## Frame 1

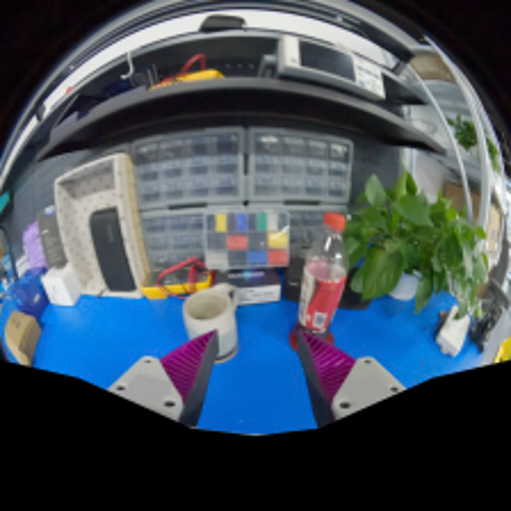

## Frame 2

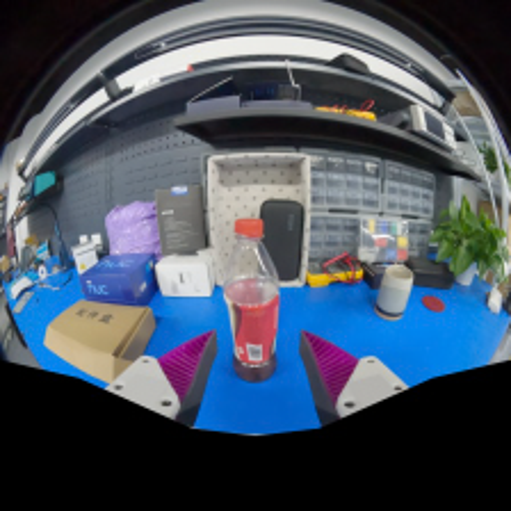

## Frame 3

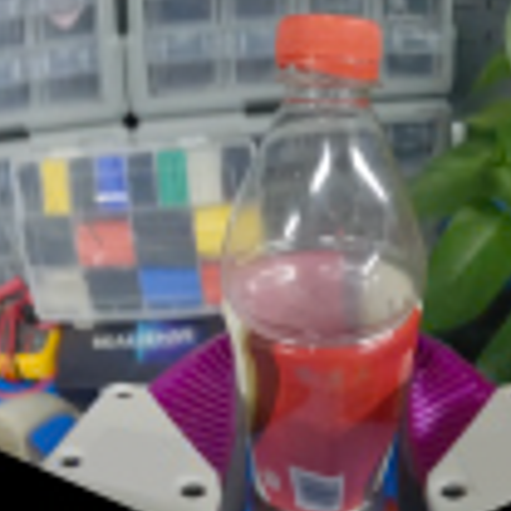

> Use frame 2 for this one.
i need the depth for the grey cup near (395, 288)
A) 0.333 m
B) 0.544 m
A
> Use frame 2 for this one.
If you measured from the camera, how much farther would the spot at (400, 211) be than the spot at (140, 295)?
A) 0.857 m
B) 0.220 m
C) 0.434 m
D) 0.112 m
D
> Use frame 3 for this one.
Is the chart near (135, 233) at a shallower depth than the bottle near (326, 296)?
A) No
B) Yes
A
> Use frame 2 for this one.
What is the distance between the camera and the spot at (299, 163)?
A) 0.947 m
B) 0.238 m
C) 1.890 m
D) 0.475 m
D
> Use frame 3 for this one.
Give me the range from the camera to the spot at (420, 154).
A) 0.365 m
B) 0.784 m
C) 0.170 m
A
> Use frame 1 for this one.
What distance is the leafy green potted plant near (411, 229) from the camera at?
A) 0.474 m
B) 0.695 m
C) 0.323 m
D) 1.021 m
C
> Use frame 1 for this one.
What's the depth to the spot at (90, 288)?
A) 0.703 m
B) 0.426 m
B
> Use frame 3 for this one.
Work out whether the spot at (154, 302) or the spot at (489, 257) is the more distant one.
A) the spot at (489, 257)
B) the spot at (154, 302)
B
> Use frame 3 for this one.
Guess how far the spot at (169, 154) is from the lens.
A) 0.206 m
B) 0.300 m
B
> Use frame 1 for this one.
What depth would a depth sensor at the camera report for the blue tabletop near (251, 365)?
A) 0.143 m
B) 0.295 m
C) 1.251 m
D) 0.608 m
B
